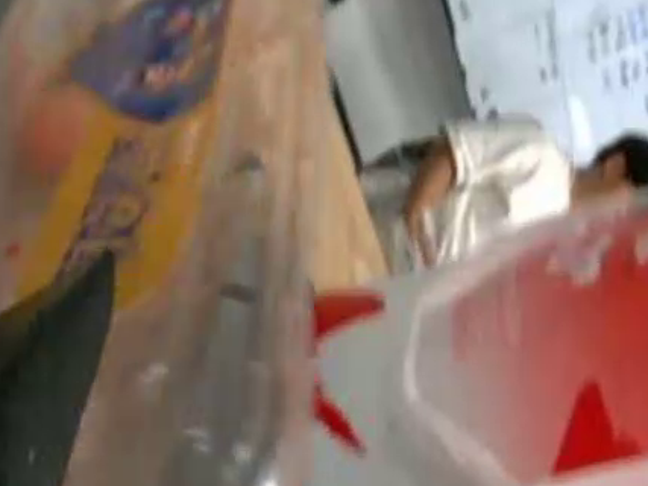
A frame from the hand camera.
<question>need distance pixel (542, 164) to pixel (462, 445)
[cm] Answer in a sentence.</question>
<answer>Pixel (542, 164) and pixel (462, 445) are 213.0 centimetres apart.</answer>
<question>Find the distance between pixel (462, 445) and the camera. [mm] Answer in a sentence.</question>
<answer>Pixel (462, 445) lies at roughly 283 millimetres from the camera.</answer>
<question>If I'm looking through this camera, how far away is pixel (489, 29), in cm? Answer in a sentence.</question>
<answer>The distance from the camera to pixel (489, 29) is 325.2 centimetres.</answer>
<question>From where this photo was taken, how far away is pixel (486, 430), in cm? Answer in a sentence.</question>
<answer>The depth of pixel (486, 430) is 30.7 centimetres.</answer>
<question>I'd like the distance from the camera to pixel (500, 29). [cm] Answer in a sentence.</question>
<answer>The z-distance from the camera to pixel (500, 29) is 325.3 centimetres.</answer>
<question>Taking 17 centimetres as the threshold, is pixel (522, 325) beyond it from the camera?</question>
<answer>Yep.</answer>
